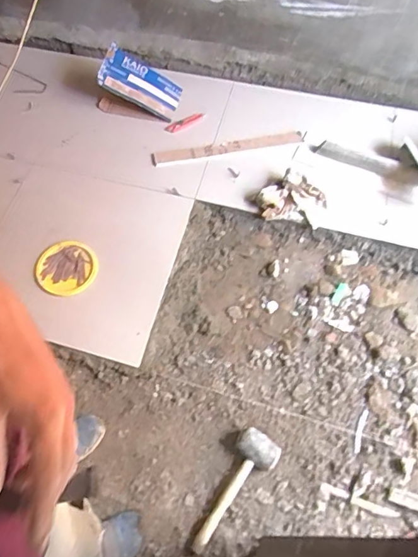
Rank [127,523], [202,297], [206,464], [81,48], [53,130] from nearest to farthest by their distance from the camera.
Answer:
1. [127,523]
2. [206,464]
3. [202,297]
4. [53,130]
5. [81,48]

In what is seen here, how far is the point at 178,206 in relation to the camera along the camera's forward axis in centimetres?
161.0

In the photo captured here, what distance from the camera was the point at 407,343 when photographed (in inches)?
59.09

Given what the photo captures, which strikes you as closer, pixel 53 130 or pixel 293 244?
pixel 293 244

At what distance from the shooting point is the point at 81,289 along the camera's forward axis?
4.715ft

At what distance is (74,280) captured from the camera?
1.440 m

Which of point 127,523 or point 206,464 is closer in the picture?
point 127,523

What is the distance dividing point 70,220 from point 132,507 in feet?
2.999

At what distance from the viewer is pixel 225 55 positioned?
1.861 metres

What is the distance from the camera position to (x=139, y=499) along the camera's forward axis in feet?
3.909

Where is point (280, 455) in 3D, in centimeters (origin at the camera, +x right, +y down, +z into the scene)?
(17.9, 45.2, 128.4)

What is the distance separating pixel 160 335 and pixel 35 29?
1552mm

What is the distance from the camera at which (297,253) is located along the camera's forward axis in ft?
5.251

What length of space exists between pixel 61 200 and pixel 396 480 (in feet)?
4.350

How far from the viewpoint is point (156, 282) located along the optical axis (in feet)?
4.864

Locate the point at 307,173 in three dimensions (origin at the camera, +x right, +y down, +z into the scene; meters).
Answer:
(0.353, -0.384, 1.758)

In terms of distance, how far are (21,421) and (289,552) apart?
576 millimetres

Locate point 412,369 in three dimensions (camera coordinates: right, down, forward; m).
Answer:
(0.574, 0.256, 1.456)

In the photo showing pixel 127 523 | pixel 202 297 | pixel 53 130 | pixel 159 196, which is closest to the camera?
pixel 127 523

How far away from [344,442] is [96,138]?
1.332 meters

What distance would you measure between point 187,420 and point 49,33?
5.750ft

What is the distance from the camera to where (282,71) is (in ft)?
6.188

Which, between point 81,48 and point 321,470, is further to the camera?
point 81,48
